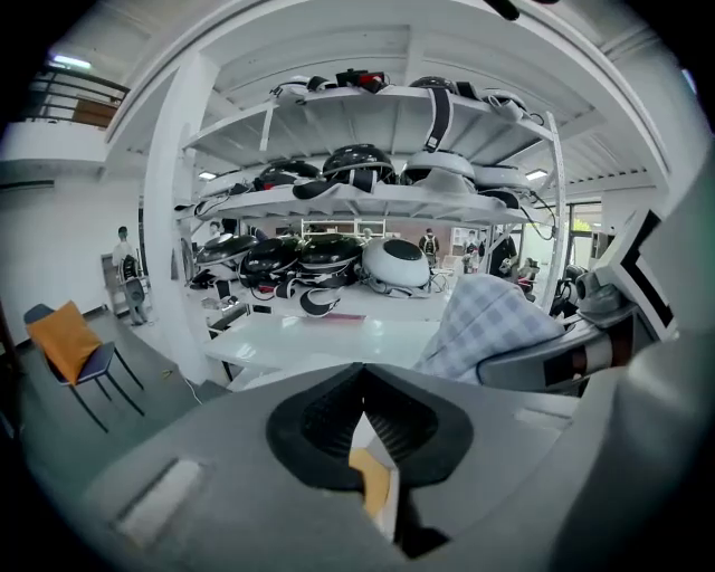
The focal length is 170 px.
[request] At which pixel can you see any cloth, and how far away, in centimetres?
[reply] (486, 317), 13.7 cm
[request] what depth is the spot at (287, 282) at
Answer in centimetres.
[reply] approximately 60.2 cm
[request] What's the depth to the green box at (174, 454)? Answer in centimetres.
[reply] not found
